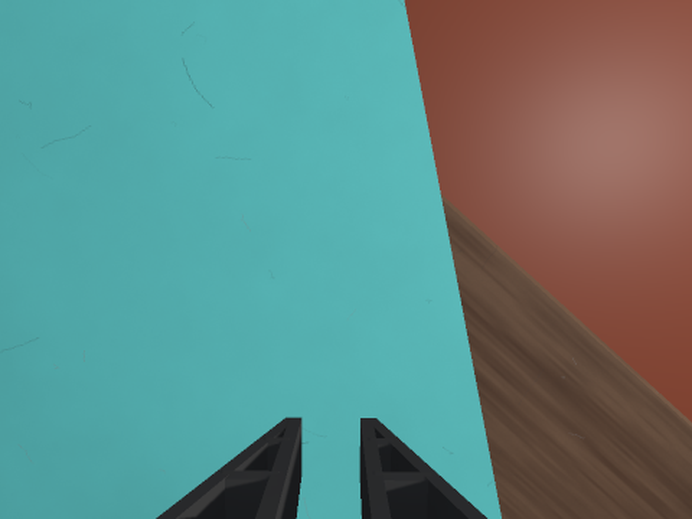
Q1. Which object has the greater depth, pixel (686,192) or pixel (345,15)?
Options: pixel (686,192) | pixel (345,15)
A1. pixel (686,192)

Q2. need distance pixel (345,15) to pixel (231,65)
Options: 5.9cm | 12.3cm
A2. 5.9cm

Q3. Guess how far pixel (72,410) is from the lens.
Options: 27.9cm | 47.5cm
A3. 27.9cm

Q4. Estimate the camera's range to pixel (127,302).
Options: 49.8cm | 91.0cm | 27.3cm | 166.3cm
A4. 27.3cm

